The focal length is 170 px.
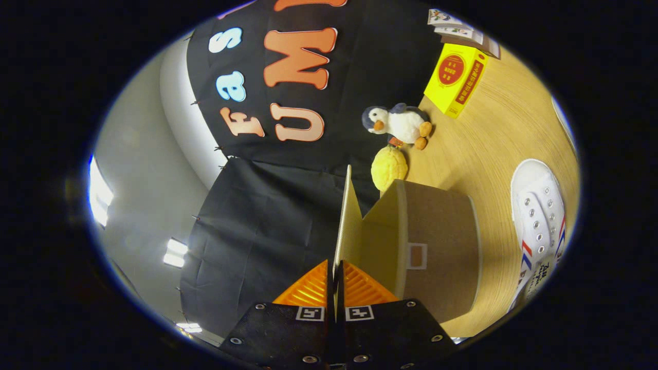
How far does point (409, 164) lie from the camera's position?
0.585 meters

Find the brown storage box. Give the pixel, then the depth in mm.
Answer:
(436, 241), 184 mm

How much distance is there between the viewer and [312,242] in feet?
3.252

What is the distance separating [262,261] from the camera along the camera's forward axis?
87.7 centimetres

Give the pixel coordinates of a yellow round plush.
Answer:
(388, 168)

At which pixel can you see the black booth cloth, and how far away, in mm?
(268, 225), 1022 mm

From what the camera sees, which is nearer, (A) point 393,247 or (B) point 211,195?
(A) point 393,247

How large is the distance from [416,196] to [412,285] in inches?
5.44

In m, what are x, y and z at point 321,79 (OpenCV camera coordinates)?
(-0.058, -0.565, 0.581)

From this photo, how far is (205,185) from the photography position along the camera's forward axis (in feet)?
7.702

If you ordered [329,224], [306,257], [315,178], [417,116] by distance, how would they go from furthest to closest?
[315,178]
[329,224]
[306,257]
[417,116]

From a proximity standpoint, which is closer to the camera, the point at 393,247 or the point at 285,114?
the point at 393,247

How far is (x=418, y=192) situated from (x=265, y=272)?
980 mm

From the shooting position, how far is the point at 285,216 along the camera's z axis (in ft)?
3.519

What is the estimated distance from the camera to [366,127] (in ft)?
1.647

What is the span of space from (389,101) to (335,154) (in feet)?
1.775

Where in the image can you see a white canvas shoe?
[537,216]

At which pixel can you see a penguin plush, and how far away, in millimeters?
(398, 123), 447 millimeters

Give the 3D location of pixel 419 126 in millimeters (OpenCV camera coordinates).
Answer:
(251, -222, 422)

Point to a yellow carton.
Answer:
(455, 77)

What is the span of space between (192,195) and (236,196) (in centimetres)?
185.8

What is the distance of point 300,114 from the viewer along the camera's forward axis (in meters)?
0.804

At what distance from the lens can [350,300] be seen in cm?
8.1
